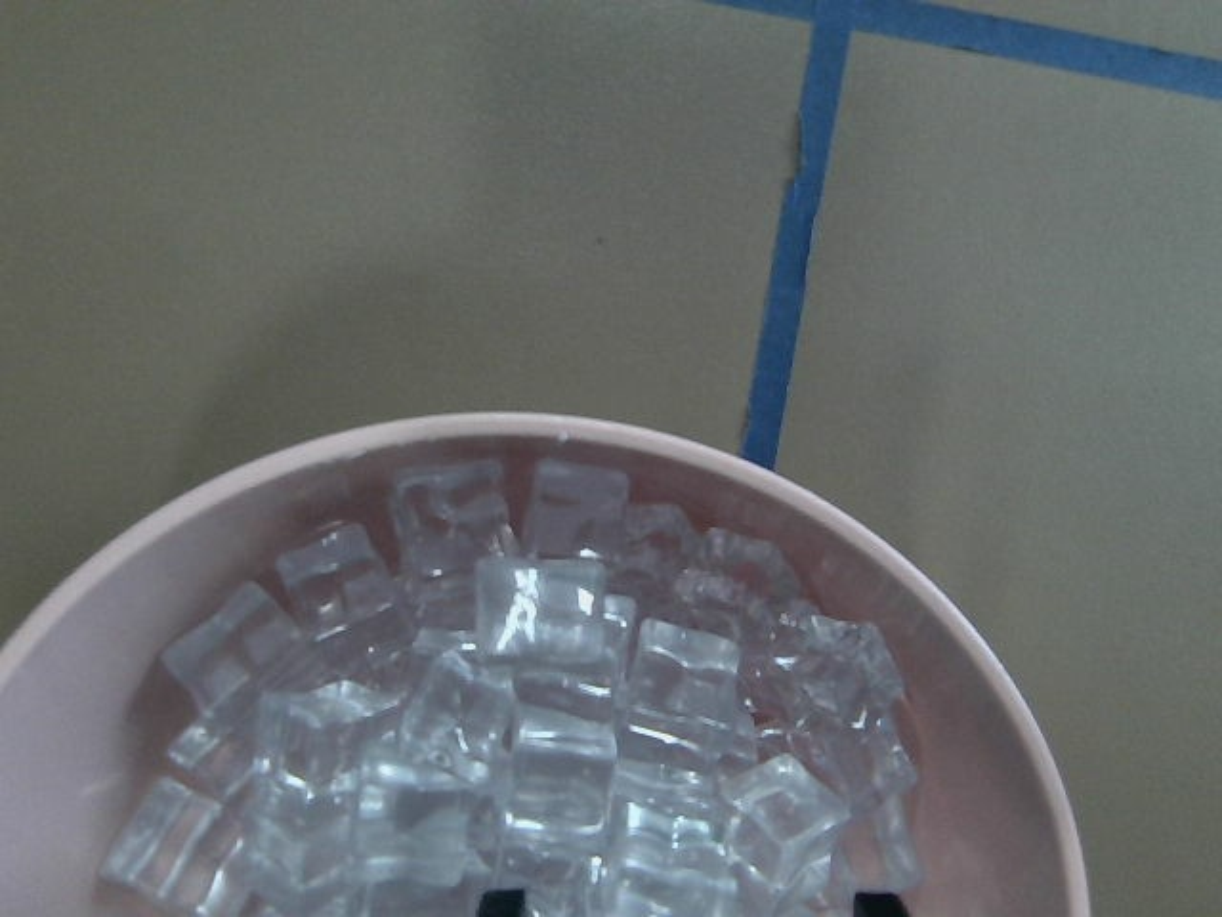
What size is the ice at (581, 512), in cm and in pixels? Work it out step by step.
Physical size ≈ 1.9 cm
Opposite edges: (529, 505), (621, 519)
Size in the image = sqrt((621 - 529)^2 + (519 - 505)^2) = 93 px
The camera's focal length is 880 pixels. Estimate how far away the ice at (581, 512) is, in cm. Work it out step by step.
Distance = focal length * physical size / size in the image = 880 * 1.9 / 93 = 18.0 cm
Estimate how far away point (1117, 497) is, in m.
0.249
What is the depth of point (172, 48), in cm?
22.1
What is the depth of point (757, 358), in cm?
23.8
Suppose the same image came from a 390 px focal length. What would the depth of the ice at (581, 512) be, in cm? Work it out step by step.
Distance = focal length * physical size / size in the image = 390 * 1.9 / 93 = 8.0 cm
